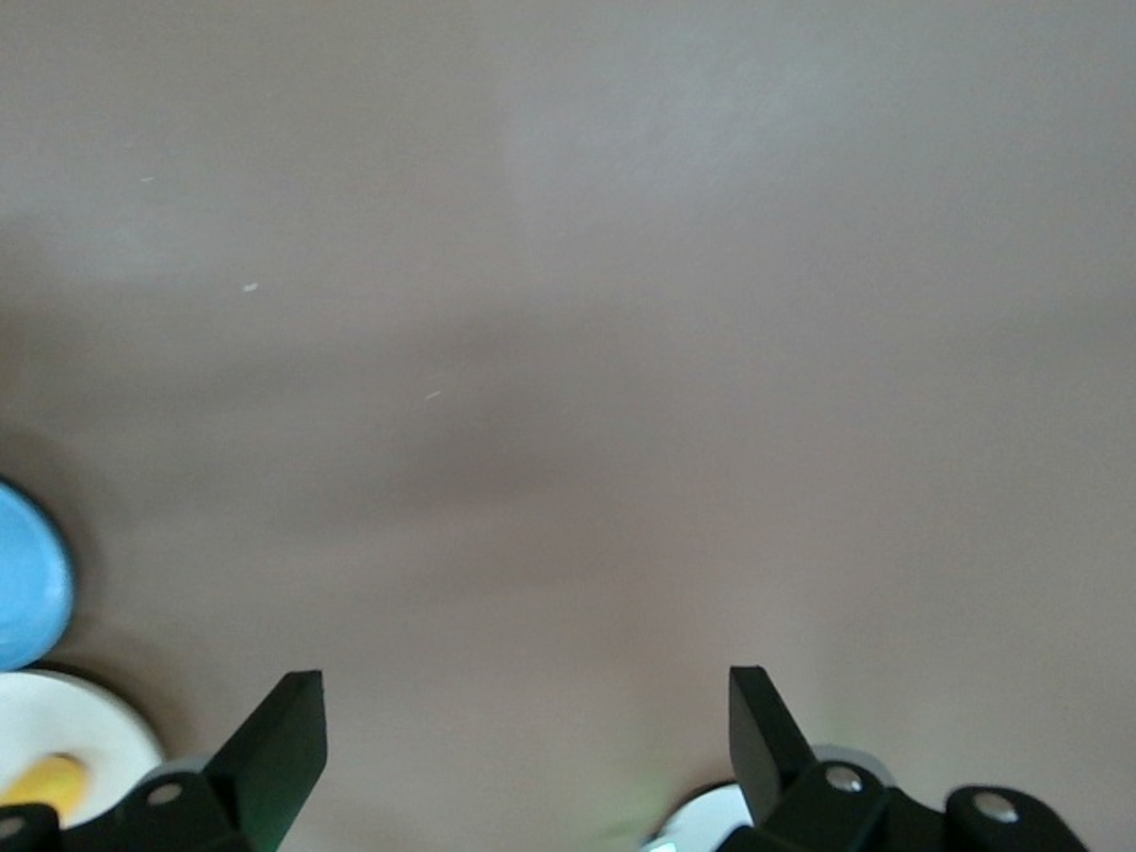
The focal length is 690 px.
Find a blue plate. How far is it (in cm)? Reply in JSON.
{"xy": [38, 586], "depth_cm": 58.8}
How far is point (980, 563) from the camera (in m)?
0.593
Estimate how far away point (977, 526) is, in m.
0.582
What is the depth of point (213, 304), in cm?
53.0
